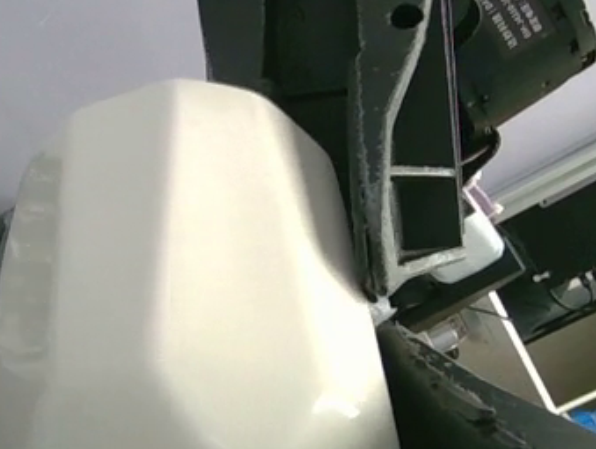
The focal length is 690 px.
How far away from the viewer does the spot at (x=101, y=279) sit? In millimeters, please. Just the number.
99
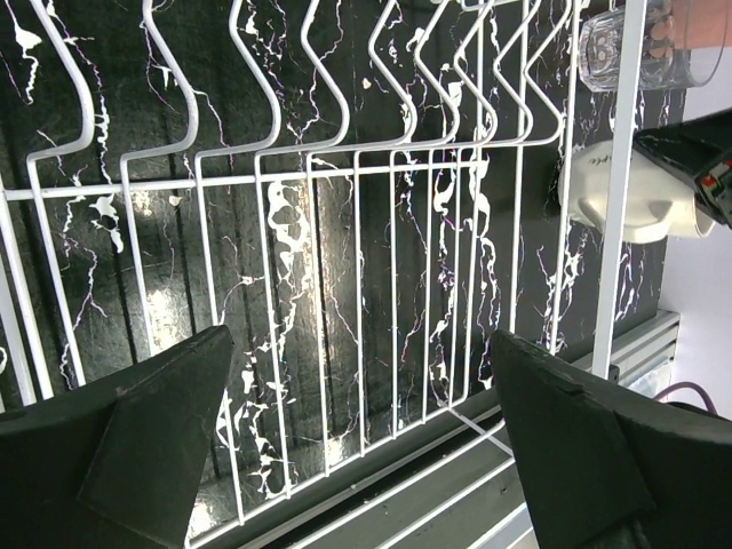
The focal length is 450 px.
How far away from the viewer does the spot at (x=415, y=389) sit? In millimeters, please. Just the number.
353
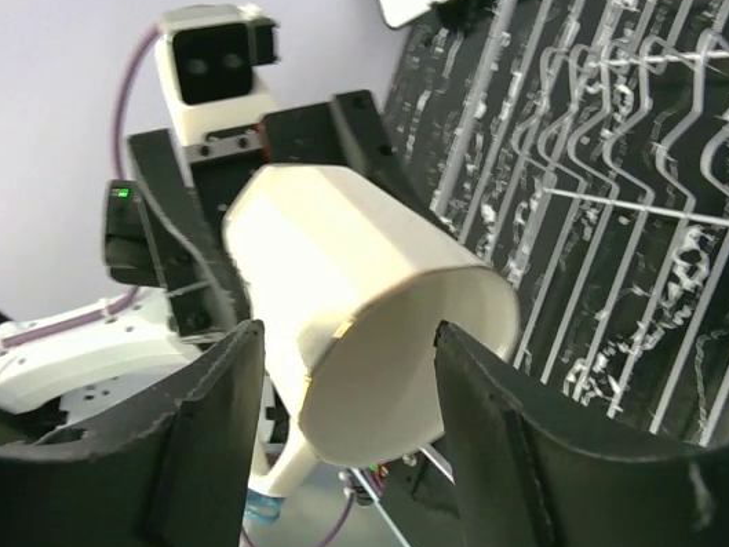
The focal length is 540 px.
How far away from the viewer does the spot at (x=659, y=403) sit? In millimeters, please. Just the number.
366
